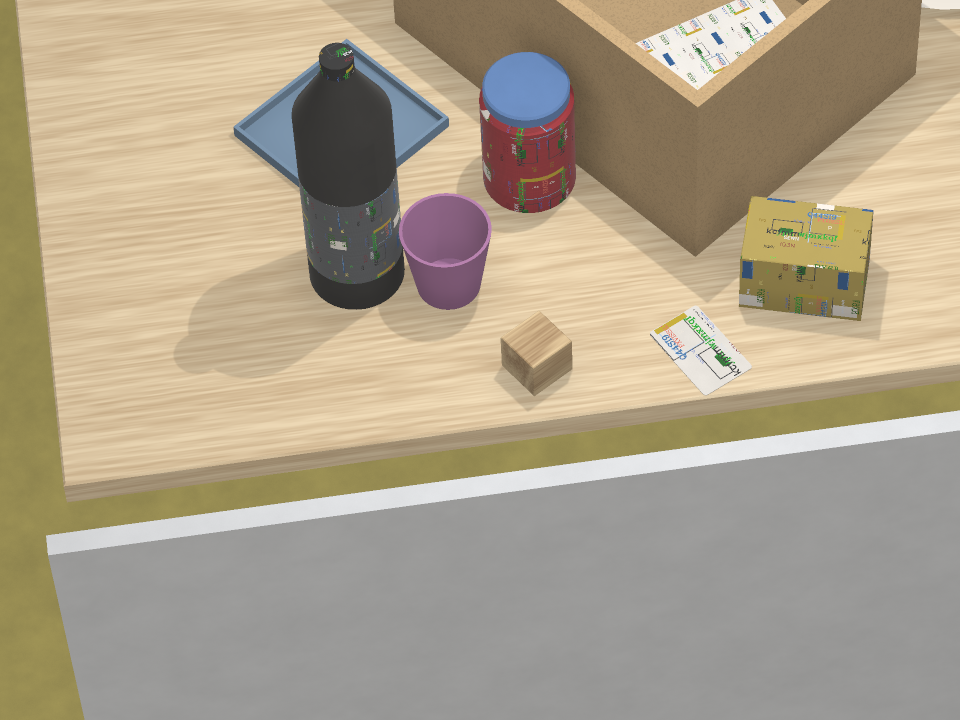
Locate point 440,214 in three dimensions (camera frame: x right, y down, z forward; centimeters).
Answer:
(-3.6, -13.2, 372.0)

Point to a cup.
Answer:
[446,248]

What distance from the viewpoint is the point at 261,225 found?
12.448 feet

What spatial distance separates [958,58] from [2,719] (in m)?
1.37

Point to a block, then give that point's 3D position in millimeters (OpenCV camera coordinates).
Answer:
(536, 353), at (50, -6, 3645)

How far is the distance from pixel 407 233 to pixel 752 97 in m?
0.34

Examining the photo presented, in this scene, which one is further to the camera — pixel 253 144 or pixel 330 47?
pixel 253 144

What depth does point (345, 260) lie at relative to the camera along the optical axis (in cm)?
367.4

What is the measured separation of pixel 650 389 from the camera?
3.67 metres

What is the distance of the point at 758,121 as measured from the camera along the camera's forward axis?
12.083 feet

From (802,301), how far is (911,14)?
30.0 centimetres

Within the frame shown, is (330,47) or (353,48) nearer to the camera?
(330,47)

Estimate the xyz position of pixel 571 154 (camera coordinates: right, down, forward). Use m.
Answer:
(0.084, -0.189, 3.755)

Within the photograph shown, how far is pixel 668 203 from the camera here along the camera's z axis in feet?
12.24

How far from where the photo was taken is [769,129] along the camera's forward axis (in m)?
3.71

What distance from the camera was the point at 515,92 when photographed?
3.69 meters

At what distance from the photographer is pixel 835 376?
367.5 cm

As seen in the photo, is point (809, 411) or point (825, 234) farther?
point (809, 411)

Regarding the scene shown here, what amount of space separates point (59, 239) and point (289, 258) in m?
0.22
